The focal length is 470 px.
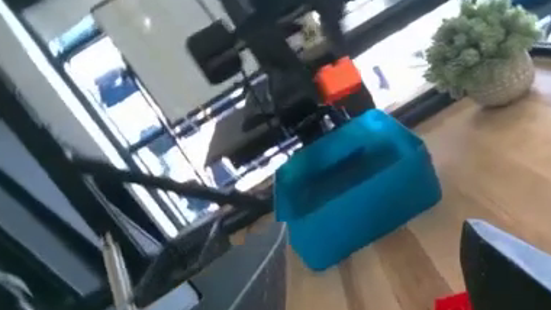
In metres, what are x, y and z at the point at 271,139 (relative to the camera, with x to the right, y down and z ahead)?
(-0.004, -0.036, 1.133)

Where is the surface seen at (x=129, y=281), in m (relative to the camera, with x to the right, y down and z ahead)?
(-0.220, 0.195, 0.752)

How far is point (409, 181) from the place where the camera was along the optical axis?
1.576ft

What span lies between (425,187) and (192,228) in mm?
438

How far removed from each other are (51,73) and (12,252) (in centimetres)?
146.2

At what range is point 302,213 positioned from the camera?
26.73 inches

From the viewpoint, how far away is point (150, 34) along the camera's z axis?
3488mm

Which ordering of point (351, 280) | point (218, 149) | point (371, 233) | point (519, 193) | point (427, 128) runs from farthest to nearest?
point (218, 149) → point (427, 128) → point (371, 233) → point (351, 280) → point (519, 193)

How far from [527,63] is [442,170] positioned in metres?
0.19

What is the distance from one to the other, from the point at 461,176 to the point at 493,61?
16.0 centimetres

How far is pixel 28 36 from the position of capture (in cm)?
353.5

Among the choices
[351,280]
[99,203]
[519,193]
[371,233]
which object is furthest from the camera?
[99,203]

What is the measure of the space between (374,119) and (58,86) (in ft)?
10.97

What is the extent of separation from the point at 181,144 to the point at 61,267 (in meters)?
1.27

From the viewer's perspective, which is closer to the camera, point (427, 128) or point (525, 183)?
point (525, 183)

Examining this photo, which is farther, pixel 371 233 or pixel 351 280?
pixel 371 233

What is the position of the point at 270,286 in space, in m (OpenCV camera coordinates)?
(-0.001, 0.024, 0.086)

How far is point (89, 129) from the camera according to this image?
11.978ft

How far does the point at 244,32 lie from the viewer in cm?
40.1

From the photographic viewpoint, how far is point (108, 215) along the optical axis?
0.78m

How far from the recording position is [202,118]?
141.85 inches

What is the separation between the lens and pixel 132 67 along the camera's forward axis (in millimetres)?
3563
